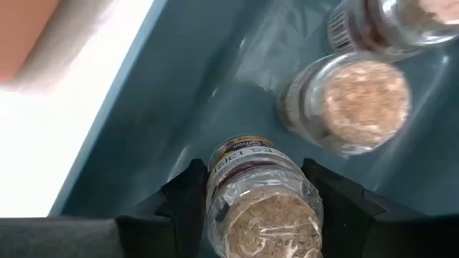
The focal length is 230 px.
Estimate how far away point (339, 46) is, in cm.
11.8
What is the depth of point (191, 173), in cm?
8.7
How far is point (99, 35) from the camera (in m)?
0.128
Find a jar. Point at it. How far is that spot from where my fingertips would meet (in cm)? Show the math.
Where the fingertips would meet: pixel (253, 171), depth: about 11.0 cm
Jar: pixel (345, 100), depth: about 7.6 cm
Ahead = object depth - fingertip depth = 7.6 - 11.0 = -3.4 cm
Right of the fingertips: about 2.7 cm
Down from the fingertips: about -2.9 cm
Straight-line distance = sqrt(ahead^2 + right^2 + down^2) = sqrt((-3.4)^2 + 2.7^2 + (-2.9)^2) = 5.2 cm
